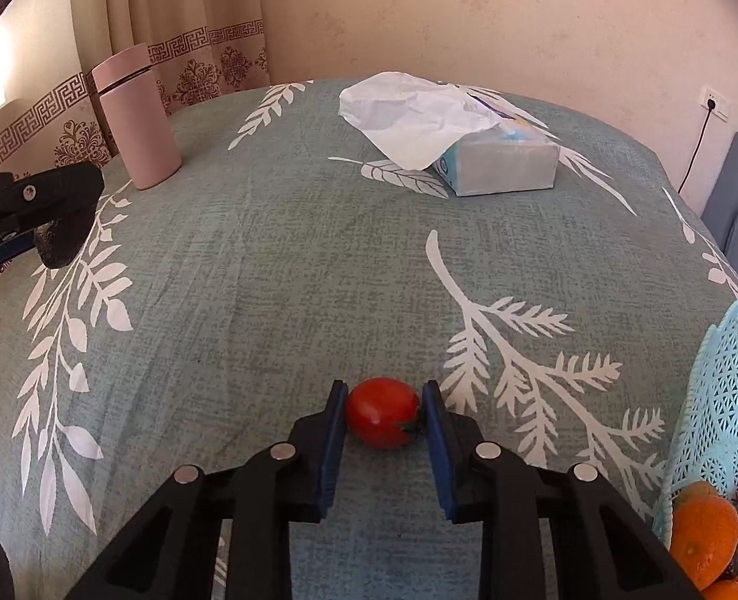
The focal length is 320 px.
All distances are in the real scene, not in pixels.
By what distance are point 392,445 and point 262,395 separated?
6.2 cm

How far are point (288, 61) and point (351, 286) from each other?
0.994m

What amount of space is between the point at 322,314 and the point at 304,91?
1.121 feet

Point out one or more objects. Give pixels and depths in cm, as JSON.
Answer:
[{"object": "small red tomato", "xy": [382, 413], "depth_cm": 10.4}, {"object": "counter", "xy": [281, 282], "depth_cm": 17.2}]

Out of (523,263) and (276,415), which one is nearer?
(276,415)

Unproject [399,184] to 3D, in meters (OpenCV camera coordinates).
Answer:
(0.022, -0.084, 0.224)

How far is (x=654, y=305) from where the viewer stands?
146mm

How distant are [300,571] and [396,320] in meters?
0.118

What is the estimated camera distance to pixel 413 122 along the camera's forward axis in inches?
8.05

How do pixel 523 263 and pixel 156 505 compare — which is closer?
pixel 156 505

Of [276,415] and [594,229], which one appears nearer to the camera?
[276,415]

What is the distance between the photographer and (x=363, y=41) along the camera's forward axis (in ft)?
2.349

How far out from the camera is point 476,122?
0.177 metres

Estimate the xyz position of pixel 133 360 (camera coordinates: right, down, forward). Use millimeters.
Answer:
(-134, 33, 145)

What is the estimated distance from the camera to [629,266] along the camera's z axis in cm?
16.7

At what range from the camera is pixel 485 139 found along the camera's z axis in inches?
7.14

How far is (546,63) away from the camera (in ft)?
2.090

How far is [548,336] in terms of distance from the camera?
0.141 metres
